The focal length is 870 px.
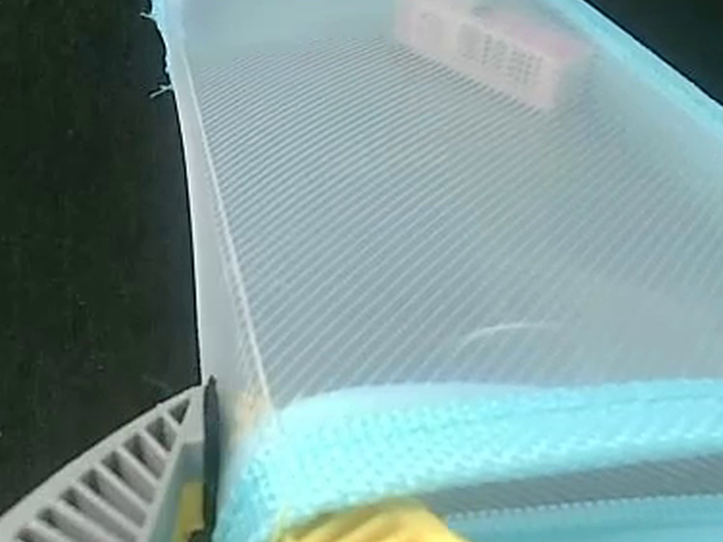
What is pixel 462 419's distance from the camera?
112 mm

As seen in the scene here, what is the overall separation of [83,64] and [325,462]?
0.21 metres

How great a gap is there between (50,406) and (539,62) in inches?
6.83

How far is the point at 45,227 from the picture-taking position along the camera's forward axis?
26.6cm

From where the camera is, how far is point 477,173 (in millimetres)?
219

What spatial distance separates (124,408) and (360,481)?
172 mm

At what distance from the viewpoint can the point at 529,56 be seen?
24.7 cm

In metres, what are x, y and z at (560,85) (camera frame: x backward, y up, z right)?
(-0.243, 0.050, 0.054)

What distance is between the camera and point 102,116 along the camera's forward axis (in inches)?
10.77

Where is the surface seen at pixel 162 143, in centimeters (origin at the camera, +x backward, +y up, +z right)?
(-27.3, 4.0, -6.3)

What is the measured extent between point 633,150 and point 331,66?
83 mm

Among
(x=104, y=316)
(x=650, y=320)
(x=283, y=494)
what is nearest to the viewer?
(x=283, y=494)

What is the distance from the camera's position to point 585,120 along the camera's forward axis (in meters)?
0.23

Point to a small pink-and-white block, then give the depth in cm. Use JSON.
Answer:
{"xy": [489, 37], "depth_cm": 25.1}

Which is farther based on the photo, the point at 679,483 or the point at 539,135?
the point at 539,135

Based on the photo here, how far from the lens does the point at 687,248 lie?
0.20m

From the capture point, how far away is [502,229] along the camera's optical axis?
0.20 meters

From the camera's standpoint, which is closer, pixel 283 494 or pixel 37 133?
pixel 283 494
